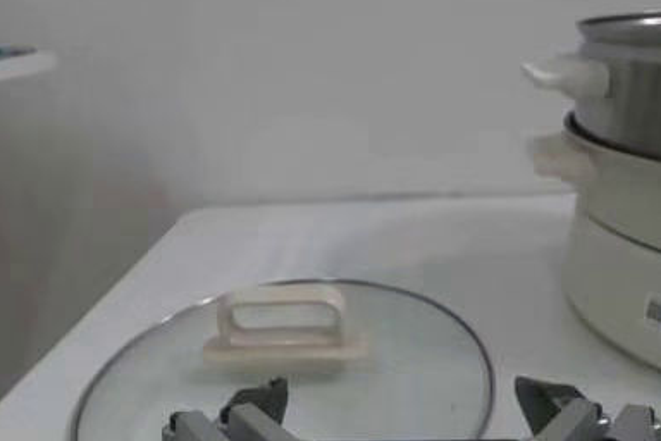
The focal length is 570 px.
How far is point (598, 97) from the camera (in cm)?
36.5
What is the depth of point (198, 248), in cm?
63.0
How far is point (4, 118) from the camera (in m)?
0.717
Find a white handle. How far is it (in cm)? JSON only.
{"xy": [572, 74], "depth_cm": 36.6}
